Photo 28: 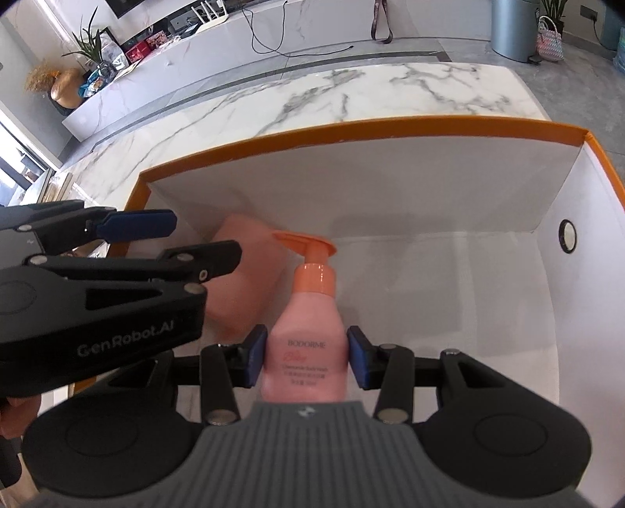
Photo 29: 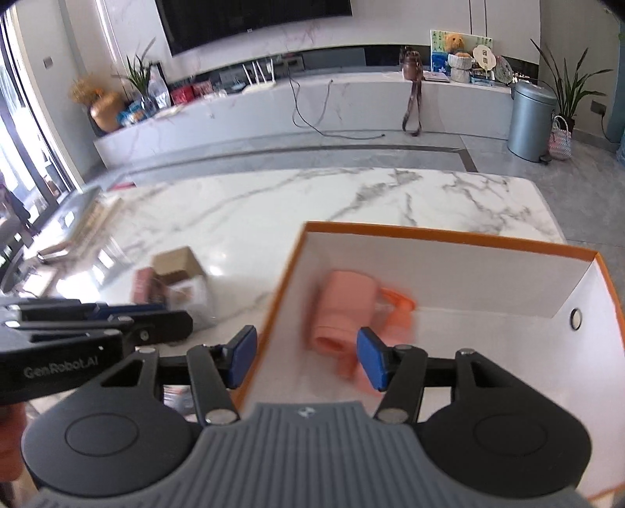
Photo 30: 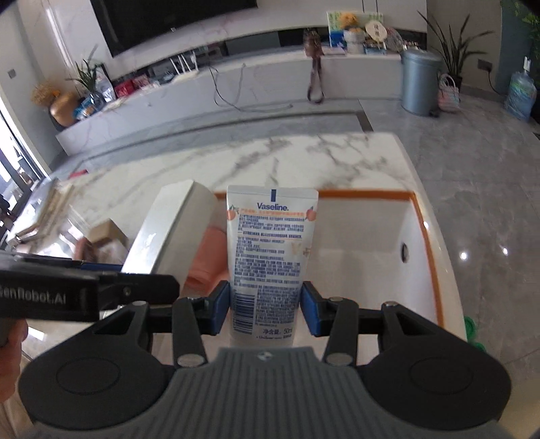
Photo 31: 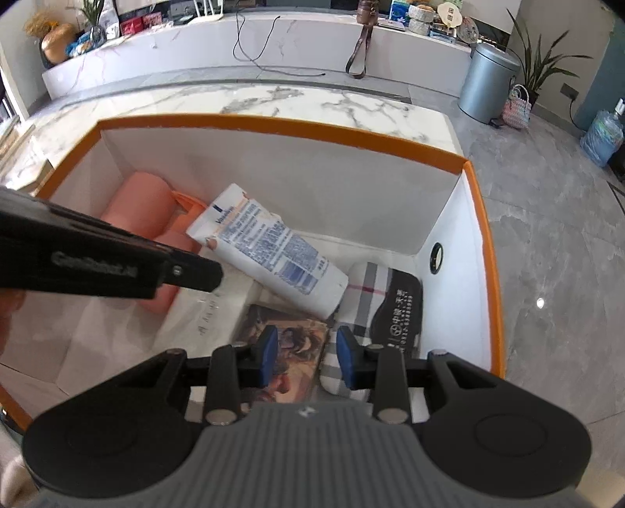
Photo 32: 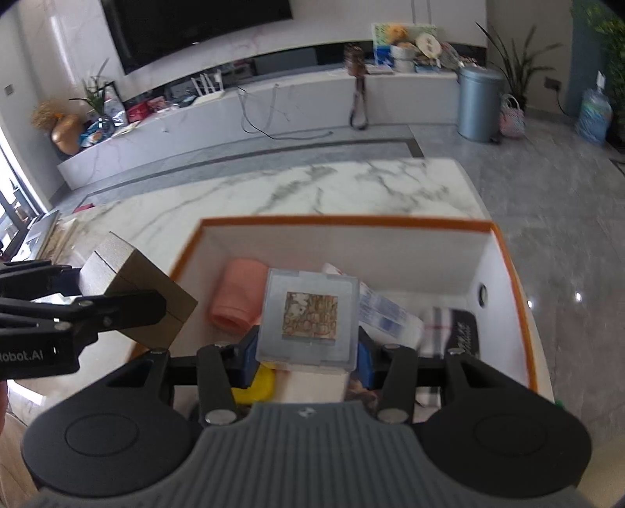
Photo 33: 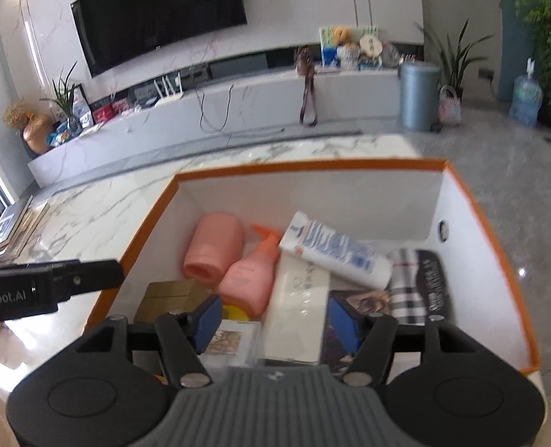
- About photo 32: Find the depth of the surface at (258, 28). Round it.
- 133 cm.
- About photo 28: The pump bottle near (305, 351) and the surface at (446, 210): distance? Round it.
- 14 cm.
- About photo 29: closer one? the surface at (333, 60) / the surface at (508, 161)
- The surface at (508, 161).
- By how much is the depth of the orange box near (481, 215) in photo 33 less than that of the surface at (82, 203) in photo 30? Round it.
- 40 cm.
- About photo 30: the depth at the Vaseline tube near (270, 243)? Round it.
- 14 cm.
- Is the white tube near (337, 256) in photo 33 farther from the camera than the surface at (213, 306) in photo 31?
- Yes.
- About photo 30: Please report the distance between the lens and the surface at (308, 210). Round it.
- 13 cm.
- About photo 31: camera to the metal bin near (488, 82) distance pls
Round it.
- 101 cm.
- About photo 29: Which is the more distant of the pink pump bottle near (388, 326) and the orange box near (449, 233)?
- The pink pump bottle.
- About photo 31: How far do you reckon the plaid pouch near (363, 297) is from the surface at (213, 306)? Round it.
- 11 cm.
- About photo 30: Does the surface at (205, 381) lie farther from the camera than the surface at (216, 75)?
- No.
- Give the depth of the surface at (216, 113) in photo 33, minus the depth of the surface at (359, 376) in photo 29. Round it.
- 138 cm.
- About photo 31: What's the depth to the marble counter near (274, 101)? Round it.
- 40 cm.
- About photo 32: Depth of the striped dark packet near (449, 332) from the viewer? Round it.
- 26 cm.
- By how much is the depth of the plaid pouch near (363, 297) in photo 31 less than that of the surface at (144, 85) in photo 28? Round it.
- 125 cm.
